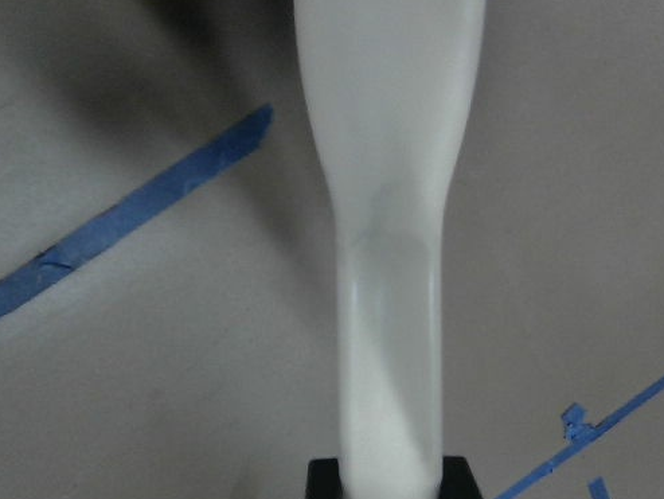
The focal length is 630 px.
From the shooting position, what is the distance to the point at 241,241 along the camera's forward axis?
203 millimetres

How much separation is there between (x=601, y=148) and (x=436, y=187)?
0.125 meters

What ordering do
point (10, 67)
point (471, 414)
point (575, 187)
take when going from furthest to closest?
point (471, 414)
point (575, 187)
point (10, 67)

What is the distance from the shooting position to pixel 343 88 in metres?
0.125

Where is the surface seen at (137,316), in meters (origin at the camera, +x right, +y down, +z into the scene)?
(-0.063, 0.022, 0.203)

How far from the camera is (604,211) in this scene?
23.8 centimetres

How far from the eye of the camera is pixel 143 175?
0.614 ft

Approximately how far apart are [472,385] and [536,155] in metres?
0.096

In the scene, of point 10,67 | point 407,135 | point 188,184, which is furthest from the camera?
point 188,184

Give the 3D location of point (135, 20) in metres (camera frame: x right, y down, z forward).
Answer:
(-0.053, -0.061, 0.171)

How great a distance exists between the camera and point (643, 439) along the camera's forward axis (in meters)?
0.299

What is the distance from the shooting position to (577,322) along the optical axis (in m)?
0.257

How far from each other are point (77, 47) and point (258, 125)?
0.174 ft

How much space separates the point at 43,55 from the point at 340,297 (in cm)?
10.6

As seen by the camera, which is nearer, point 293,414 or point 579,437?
point 293,414

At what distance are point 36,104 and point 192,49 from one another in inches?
1.77

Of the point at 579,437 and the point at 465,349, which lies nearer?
the point at 465,349

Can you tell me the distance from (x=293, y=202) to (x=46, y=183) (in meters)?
0.073

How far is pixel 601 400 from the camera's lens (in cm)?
28.0

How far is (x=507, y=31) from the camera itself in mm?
199

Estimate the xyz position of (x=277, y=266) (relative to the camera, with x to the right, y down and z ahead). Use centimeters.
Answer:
(-1.8, 0.6, 21.0)

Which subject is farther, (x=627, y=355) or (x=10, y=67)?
(x=627, y=355)

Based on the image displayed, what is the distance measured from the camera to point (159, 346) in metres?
0.210
